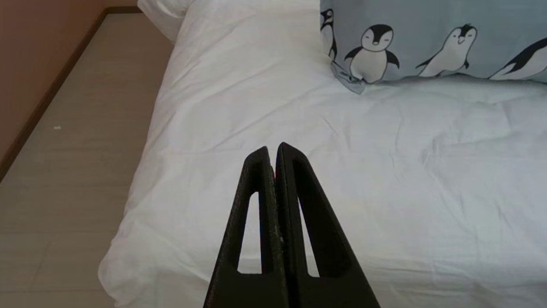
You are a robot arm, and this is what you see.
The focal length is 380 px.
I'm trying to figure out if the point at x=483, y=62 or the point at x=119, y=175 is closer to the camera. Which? The point at x=483, y=62
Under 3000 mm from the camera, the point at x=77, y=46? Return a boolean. True
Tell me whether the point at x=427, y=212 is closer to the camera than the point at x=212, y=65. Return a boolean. True
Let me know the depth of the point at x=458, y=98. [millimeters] 648 mm
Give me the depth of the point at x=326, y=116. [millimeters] 591 mm
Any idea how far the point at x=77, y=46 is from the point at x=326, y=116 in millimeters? 1893 mm
